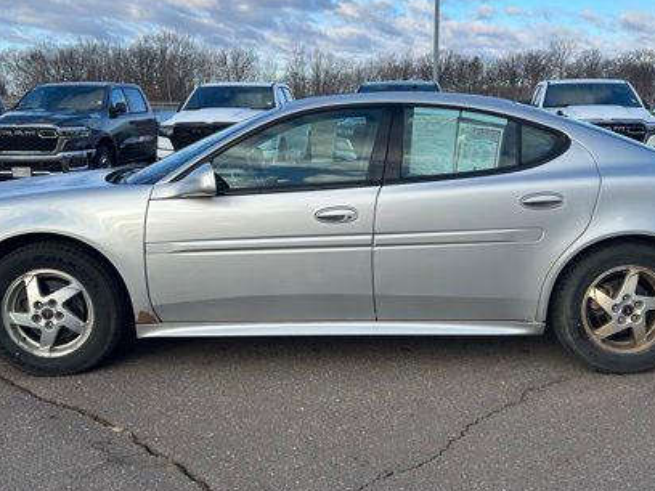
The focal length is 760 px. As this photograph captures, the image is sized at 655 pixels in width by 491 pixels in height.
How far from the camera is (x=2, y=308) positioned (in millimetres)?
4231

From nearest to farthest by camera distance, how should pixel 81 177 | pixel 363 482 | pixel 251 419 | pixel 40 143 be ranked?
1. pixel 363 482
2. pixel 251 419
3. pixel 81 177
4. pixel 40 143

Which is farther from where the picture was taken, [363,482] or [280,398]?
[280,398]

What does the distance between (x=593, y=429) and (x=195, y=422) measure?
1898 millimetres

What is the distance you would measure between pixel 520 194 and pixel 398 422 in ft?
4.53

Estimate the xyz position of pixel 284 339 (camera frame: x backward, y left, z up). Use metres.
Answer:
(-4.86, 0.27, -0.60)

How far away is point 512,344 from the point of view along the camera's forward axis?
188 inches

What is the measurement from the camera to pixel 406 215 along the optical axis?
4037mm

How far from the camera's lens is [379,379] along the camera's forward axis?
419cm

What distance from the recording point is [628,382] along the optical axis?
4122mm

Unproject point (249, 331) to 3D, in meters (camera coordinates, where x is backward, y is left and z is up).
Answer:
(-4.16, 0.42, -0.47)

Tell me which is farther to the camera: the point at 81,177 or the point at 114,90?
the point at 114,90

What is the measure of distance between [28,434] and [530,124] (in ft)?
9.96

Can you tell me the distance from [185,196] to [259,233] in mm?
442

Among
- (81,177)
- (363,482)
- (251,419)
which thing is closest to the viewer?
(363,482)

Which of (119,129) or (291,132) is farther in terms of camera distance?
(119,129)

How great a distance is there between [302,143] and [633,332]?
6.95 feet

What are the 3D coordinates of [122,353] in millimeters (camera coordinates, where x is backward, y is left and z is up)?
(-4630, 1239, -657)

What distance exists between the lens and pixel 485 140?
13.8 ft

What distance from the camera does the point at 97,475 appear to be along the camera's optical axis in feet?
10.4

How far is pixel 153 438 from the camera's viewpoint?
3524 millimetres

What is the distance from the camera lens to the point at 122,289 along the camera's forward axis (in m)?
4.25

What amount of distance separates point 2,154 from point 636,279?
34.2ft
